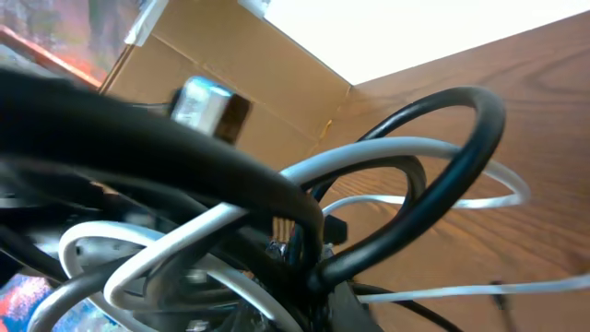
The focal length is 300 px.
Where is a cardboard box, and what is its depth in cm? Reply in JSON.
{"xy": [209, 41], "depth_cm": 84.9}
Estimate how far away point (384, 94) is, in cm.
75.7
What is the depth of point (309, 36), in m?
0.851
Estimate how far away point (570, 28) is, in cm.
39.5
